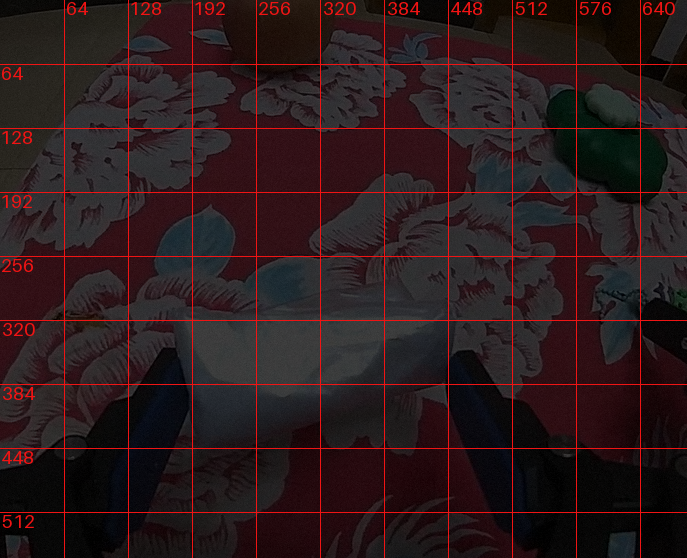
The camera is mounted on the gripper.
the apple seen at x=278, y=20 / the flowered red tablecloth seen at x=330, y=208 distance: 119 millimetres
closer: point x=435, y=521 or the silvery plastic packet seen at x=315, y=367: The silvery plastic packet seen at x=315, y=367
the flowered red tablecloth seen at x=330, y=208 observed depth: 205 millimetres
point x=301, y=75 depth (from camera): 269 millimetres
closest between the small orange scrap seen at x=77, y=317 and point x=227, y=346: Point x=227, y=346
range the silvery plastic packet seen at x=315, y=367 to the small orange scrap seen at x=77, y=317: 103 millimetres
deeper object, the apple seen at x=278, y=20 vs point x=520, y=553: The apple seen at x=278, y=20
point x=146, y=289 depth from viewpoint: 167 millimetres
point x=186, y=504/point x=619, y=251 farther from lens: Point x=619, y=251
